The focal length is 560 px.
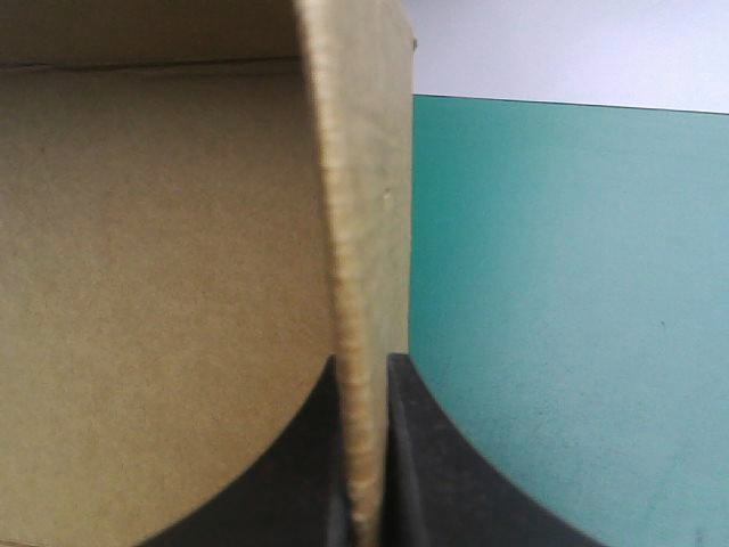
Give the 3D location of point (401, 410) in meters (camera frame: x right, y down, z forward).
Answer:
(0.006, 0.027, 0.093)

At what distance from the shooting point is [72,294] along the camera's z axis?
0.211 meters

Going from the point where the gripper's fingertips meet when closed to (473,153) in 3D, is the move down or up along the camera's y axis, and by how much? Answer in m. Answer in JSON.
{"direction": "up", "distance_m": 0.125}

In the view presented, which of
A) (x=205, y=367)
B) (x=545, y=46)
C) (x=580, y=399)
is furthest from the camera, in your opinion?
(x=545, y=46)

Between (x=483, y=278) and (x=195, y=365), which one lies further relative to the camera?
(x=483, y=278)

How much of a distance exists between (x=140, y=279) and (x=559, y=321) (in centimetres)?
35.1

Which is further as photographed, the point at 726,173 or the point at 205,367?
the point at 726,173

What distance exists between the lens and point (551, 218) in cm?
50.0

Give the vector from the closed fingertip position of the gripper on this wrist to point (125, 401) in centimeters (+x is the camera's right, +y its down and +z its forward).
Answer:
(-8.9, 2.5, 8.7)

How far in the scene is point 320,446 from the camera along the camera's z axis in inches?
3.24

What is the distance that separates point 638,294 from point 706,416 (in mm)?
99

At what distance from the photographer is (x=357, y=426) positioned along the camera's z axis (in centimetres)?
8.7

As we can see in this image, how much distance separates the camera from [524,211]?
0.511m

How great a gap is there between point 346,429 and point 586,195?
1.529ft

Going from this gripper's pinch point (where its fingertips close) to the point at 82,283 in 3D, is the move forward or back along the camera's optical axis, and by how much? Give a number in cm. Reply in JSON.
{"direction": "forward", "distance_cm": 8.8}

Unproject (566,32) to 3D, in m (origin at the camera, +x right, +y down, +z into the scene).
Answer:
(0.211, -0.223, 0.590)

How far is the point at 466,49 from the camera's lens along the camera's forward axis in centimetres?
61.9

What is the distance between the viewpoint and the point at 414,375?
107 millimetres

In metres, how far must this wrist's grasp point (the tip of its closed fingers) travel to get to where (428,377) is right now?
0.354

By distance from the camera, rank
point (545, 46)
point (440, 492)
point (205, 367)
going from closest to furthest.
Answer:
point (440, 492) < point (205, 367) < point (545, 46)

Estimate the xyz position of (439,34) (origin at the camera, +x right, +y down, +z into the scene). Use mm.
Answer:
(86, -240, 640)

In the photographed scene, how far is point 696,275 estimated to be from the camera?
44.3 cm

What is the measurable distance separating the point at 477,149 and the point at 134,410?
1.408 ft

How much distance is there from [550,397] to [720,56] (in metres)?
0.360

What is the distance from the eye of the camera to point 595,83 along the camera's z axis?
0.551 metres

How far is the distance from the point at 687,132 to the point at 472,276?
0.227 metres

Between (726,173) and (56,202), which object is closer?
(56,202)
